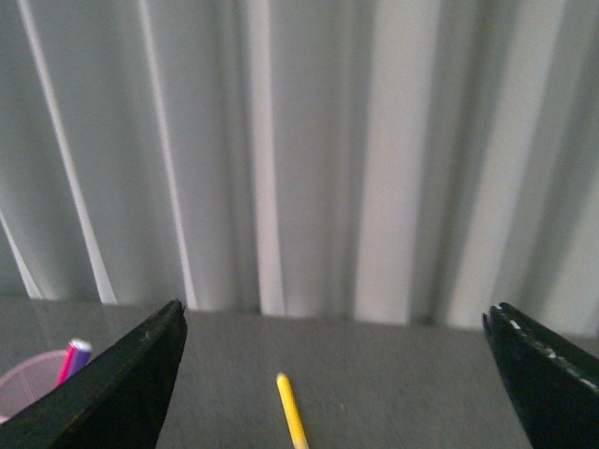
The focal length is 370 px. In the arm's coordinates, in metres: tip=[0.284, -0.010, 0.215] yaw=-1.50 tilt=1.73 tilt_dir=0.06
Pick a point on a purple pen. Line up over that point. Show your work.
Purple pen: at (81, 354)
Where the gripper would land: below the picture
Offset right in the picture ≈ -0.240 m
Offset up in the picture ≈ 0.230 m
Picture right, in the arm's axes = (cos(yaw), sin(yaw)) = (cos(-1.50), sin(-1.50)) = (0.071, -0.997)
Picture up, in the arm's axes = (-sin(yaw), cos(yaw)) = (0.997, 0.071)
Move = offset right * picture right + offset up * picture up = -0.240 * (0.071, -0.997) + 0.230 * (0.997, 0.071) = (0.212, 0.256) m
New position = tip + move = (0.284, -0.010) + (0.212, 0.256) = (0.496, 0.246) m
Distance to move = sqrt(0.212^2 + 0.256^2) = 0.332 m
Lined up already (within 0.02 m)? 0.332 >= 0.02, so no
